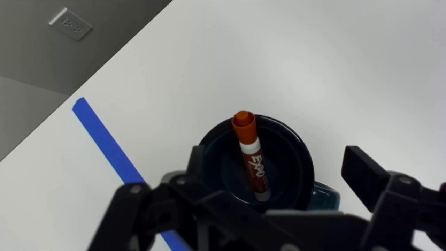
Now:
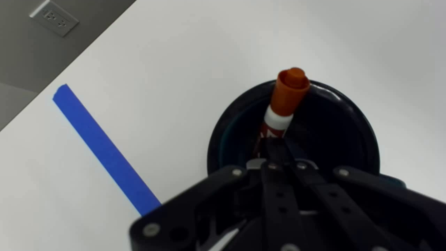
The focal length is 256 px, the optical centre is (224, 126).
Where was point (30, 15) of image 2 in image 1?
[49, 23]
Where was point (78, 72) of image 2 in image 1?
[93, 87]
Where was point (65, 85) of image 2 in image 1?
[82, 98]
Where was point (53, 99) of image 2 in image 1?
[72, 109]
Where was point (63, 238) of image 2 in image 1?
[79, 222]
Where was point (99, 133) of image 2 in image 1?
[109, 138]
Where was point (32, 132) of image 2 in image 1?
[55, 135]
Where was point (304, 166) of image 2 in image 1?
on the gripper
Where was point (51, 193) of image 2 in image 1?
[70, 185]
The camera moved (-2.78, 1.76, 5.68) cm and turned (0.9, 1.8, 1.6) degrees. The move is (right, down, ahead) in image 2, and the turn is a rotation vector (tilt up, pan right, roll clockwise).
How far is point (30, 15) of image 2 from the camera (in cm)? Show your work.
Same point in image 1: (49, 23)
Lens distortion: small
Without the rotation = (49, 23) rotated by (-0.9, -1.8, -1.6) degrees = (35, 30)
Parallax in y = 30 − 15 = 15 px
Pixels from centre = 30 − 126 = -96 px
Depth = (focal length × move down − pixels from centre × move ahead) ÷ parallax = (256 × 1.76 − (-96) × 5.68) ÷ 15 = (450.56 − (-545.28)) ÷ 15 = 995.84 ÷ 15 = 66.4 cm
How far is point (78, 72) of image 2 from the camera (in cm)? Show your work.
Same point in image 1: (93, 87)
Lens distortion: small
Without the rotation = (93, 87) rotated by (-0.9, -1.8, -1.6) degrees = (82, 94)
Parallax in y = 94 − 72 = 22 px
Pixels from centre = 94 − 126 = -32 px
Depth = (focal length × move down − pixels from centre × move ahead) ÷ parallax = (256 × 1.76 − (-32) × 5.68) ÷ 22 = (450.56 − (-181.76)) ÷ 22 = 632.32 ÷ 22 = 28.7 cm
